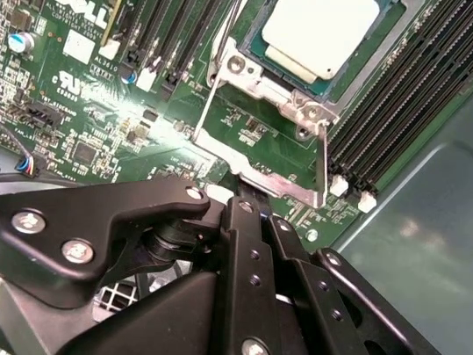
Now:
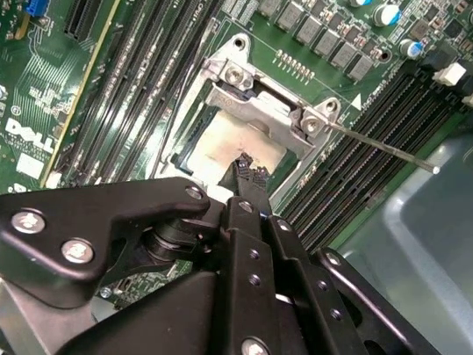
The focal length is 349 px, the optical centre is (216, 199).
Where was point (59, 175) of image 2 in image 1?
[116, 45]
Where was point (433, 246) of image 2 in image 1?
out of view
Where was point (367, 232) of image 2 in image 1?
[460, 122]
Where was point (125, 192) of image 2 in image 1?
on the gripper
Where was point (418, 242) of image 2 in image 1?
out of view
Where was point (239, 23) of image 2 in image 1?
out of view
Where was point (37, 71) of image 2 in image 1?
out of view
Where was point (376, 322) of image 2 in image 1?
on the gripper
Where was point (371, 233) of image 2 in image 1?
[467, 120]
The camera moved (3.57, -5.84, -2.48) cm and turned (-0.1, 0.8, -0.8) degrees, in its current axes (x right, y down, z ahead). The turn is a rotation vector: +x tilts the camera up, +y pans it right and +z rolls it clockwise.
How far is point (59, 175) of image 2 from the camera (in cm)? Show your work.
In image 1: (116, 45)
Lens distortion: small
With the camera's turn undone = (116, 45) rotated by (0.1, -0.8, 0.8) degrees = (113, 42)
Shift in y = 42 - 175 = -133 px
Pixels from centre = 42 - 199 = -157 px
Depth = (focal length * move down - pixels from centre * move ahead) / shift = (349 * (-5.84) - (-157) * (-2.48)) / (-133) = (-2038.16 - 389.36) / (-133) = -2427.52 / (-133) = 18.3 cm
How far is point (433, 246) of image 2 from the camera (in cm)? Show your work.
In image 1: out of view, so can't triangulate
Depth: about 16.6 cm
